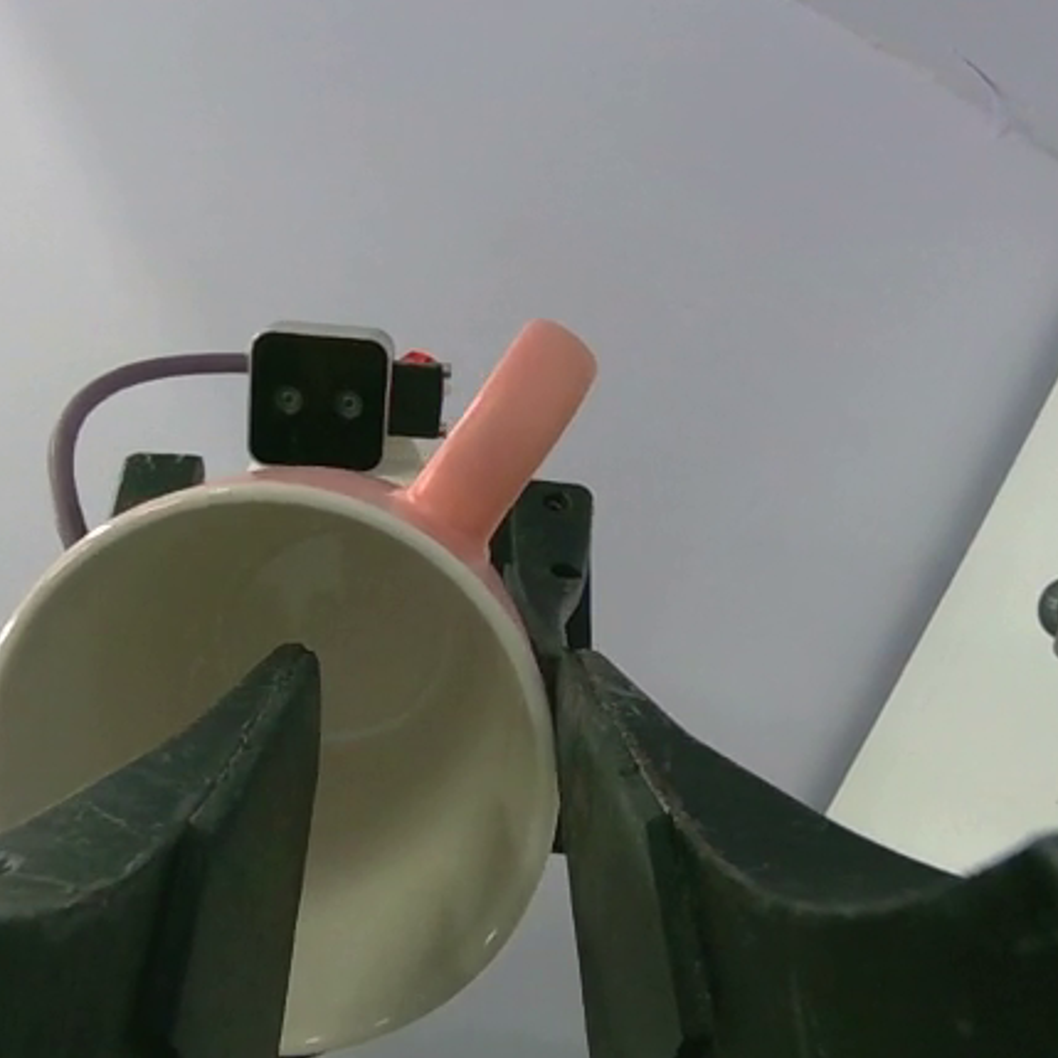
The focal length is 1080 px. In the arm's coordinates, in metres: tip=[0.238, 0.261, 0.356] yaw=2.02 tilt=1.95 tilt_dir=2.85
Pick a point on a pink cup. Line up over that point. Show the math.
Pink cup: pixel (321, 558)
Going straight down, the gripper lands at: (434, 663)
Gap right in the image: about 0.000 m
Gap up in the image: about 0.031 m
Image right, in the arm's axes = (cos(yaw), sin(yaw)) = (cos(2.02), sin(2.02)) = (-0.434, 0.901)
Image up, in the arm's axes = (-sin(yaw), cos(yaw)) = (-0.901, -0.434)
Move = gap right * image right + gap up * image up = 0.000 * (-0.434, 0.901) + 0.031 * (-0.901, -0.434) = (-0.028, -0.013) m
Target = tip + move = (0.238, 0.261) + (-0.028, -0.013) = (0.210, 0.248) m
Length of the move = sqrt((-0.028)^2 + (-0.013)^2) = 0.031 m
Already lined up (within 0.02 m)? 0.031 >= 0.02, so no
